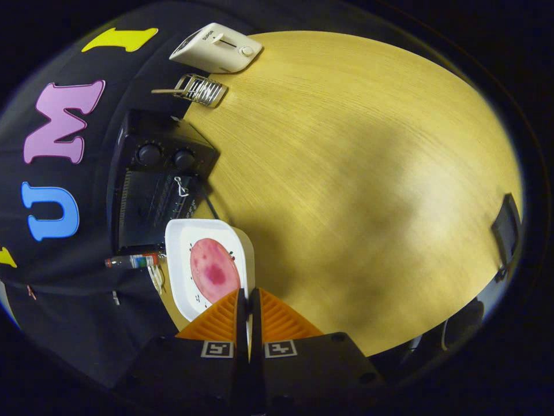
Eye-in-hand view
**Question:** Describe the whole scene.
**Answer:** A gripper with orange and black fingers is over a light wooden table with a curved look from the wide lens. A white container with something pink in it, a black appliance with knobs and a white toaster sit toward the left. Behind them, large colourful letters are fixed to a dark cloth.

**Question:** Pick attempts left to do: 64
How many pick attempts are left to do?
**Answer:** There are 64 pick attempts left to do.

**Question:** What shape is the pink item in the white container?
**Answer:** Roughly oval

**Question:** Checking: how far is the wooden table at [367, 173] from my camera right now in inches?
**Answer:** 7.2

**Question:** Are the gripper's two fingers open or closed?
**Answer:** The gripper's fingers are closed or very nearly closed.

